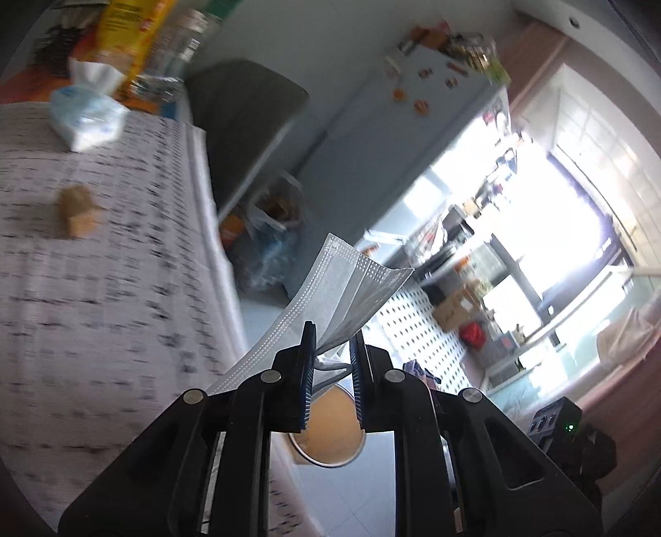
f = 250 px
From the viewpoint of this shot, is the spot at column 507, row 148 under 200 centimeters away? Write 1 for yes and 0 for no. 1
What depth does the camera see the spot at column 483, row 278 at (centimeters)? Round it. roughly 262 centimeters
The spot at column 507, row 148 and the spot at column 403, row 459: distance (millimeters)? roughly 1923 millimeters
